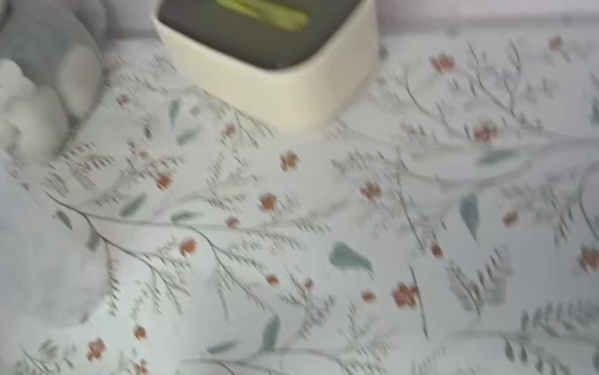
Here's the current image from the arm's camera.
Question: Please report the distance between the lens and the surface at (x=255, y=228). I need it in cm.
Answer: I'd estimate 37 cm.

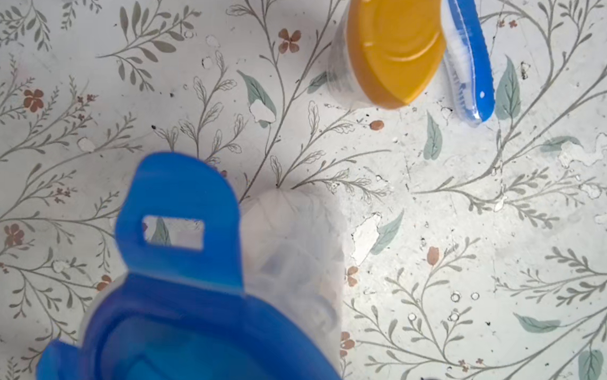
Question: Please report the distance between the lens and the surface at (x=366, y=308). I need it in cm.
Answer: I'd estimate 23 cm.

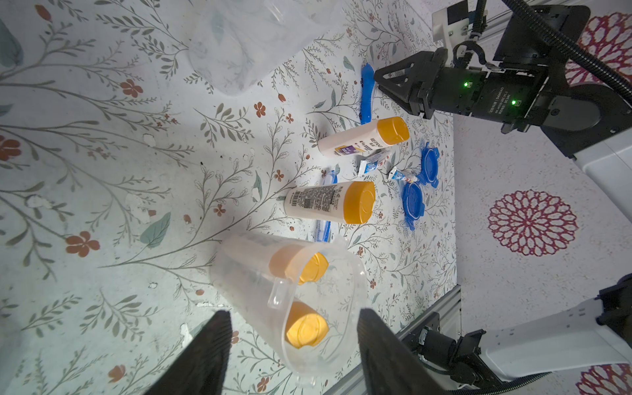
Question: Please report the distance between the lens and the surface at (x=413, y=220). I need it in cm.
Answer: I'd estimate 49 cm.

